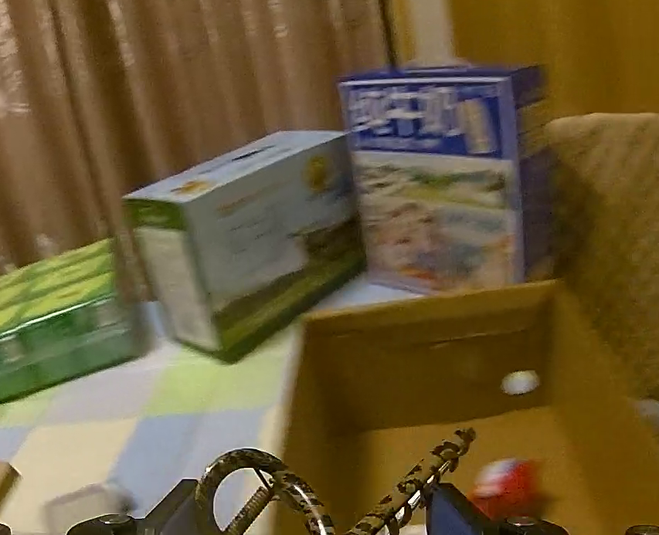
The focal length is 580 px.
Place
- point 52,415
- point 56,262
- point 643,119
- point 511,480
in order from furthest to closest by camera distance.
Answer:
point 56,262 → point 643,119 → point 52,415 → point 511,480

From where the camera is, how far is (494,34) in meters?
0.670

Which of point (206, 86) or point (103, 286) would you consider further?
point (206, 86)

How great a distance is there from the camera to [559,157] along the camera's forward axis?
68.5cm

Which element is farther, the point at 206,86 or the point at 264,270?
the point at 206,86

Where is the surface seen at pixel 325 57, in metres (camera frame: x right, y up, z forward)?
(-0.008, 0.568, 1.485)

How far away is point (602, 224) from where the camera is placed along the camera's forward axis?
0.698 m

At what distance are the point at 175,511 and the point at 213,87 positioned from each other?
5.004ft

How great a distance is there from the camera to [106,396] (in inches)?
25.00

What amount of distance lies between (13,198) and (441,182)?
151.0 centimetres

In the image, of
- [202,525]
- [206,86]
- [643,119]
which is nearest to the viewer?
[202,525]

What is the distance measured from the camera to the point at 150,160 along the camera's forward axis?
1.560 m

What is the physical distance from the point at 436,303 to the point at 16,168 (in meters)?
1.578

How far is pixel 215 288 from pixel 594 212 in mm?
482

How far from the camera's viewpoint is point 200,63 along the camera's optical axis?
1492 millimetres

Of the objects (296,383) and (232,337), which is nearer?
(296,383)

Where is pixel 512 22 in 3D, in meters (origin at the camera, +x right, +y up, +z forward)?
(0.229, 0.317, 0.663)

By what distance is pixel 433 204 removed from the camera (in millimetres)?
659

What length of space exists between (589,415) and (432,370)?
14.1cm

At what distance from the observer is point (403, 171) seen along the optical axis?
2.189 ft

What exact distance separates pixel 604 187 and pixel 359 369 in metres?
0.437

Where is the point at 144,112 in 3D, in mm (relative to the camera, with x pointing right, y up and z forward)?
(-500, 440, 1500)

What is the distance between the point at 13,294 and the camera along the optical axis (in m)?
0.727
